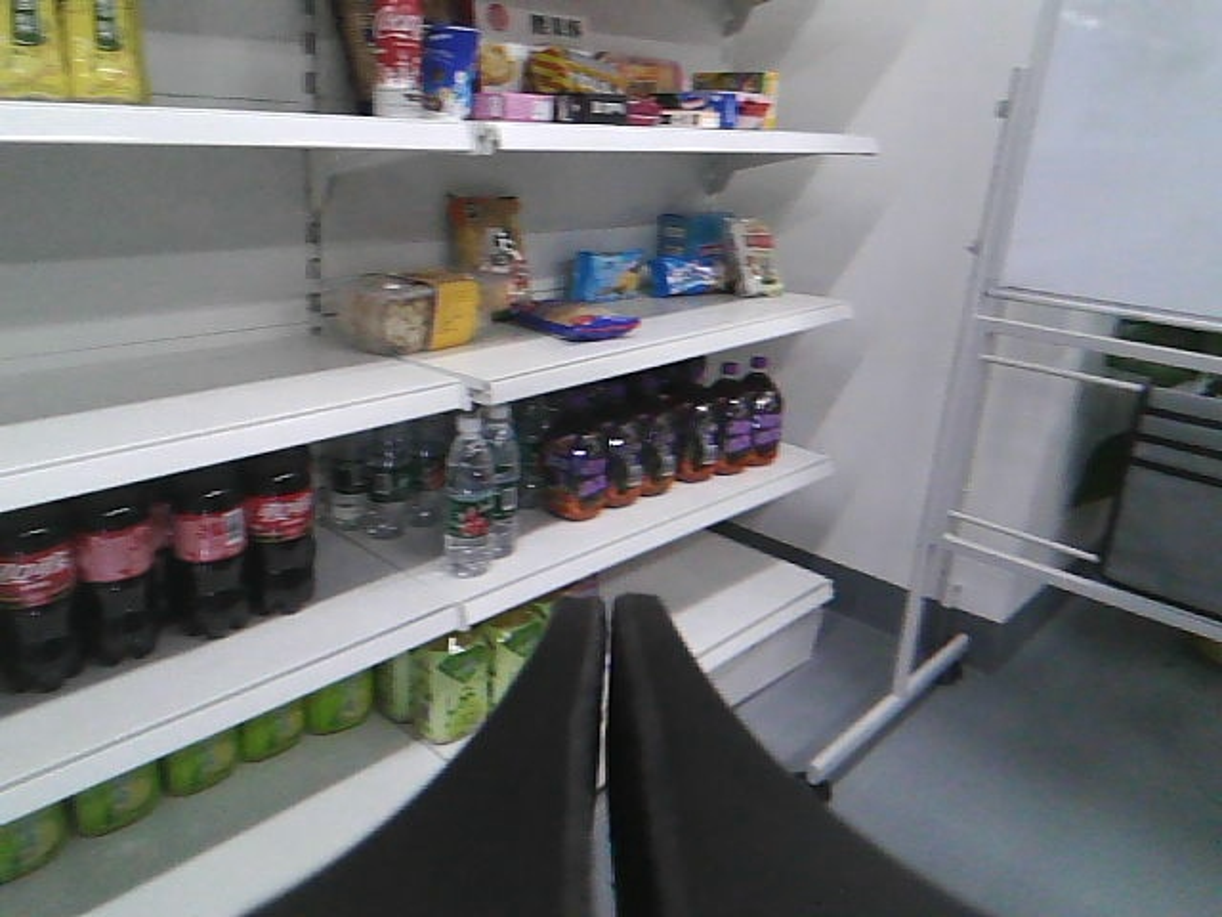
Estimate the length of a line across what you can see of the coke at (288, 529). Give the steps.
Actual span ≈ 7.2 cm
Edge pixels: (249, 531), (312, 529)
Apparent span = √((312 - 249)² + (531 - 529)²) = 63 px
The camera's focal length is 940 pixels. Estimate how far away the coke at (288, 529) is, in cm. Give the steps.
Distance = focal length · actual span / apparent span = 940 · 7.2 / 63 = 107.4 cm
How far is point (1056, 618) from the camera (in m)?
2.182
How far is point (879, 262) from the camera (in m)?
1.874
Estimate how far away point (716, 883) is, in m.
0.061
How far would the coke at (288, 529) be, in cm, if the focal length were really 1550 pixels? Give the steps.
Distance = focal length · actual span / apparent span = 1550 · 7.2 / 63 = 177.1 cm
